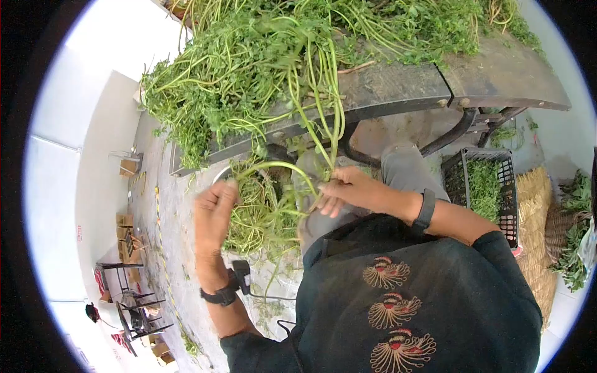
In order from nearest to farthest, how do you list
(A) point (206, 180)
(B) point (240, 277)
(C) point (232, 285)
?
(C) point (232, 285), (B) point (240, 277), (A) point (206, 180)

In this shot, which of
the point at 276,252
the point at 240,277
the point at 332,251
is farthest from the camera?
the point at 276,252

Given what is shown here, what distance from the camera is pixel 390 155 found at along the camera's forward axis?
51.6 cm

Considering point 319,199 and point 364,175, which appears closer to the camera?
point 364,175

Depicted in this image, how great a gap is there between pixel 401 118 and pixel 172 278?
8.035ft

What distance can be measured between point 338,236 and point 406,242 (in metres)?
0.153

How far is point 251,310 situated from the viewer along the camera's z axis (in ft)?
3.605

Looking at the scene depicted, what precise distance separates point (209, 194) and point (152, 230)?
2.225 meters

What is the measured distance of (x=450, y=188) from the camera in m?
0.834

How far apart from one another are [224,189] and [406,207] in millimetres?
272

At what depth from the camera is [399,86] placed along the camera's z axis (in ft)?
0.913

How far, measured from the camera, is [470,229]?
9.06 inches

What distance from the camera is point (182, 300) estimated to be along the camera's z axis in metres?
1.365

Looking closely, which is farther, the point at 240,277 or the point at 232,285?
the point at 240,277

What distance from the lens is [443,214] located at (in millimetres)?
248

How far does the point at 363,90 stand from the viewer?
0.295m

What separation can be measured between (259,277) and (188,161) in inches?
39.07

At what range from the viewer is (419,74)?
27.1cm

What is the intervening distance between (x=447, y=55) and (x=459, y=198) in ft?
2.322

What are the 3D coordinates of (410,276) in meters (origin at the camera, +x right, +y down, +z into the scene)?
(0.125, 0.114, 0.214)

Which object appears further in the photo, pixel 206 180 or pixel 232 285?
pixel 206 180

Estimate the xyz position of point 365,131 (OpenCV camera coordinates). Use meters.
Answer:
(0.300, -0.359, 1.098)

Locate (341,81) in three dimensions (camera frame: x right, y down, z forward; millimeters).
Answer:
(47, -199, 309)
